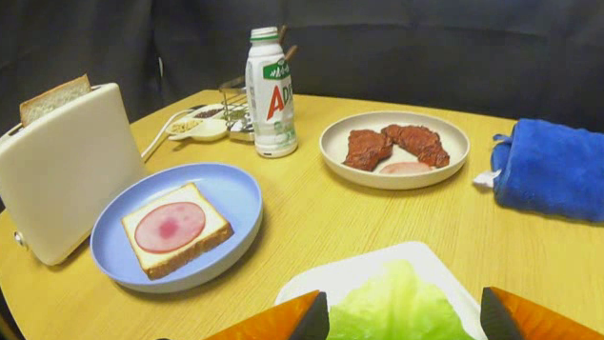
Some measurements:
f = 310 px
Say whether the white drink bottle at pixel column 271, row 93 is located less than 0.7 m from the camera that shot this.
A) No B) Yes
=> B) Yes
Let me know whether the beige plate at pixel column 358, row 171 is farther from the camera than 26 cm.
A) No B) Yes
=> B) Yes
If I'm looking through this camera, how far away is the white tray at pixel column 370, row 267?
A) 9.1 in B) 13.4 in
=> A) 9.1 in
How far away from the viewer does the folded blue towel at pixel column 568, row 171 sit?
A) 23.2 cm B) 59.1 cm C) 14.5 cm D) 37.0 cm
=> A) 23.2 cm
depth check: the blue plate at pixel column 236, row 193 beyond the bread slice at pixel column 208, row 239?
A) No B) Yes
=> B) Yes
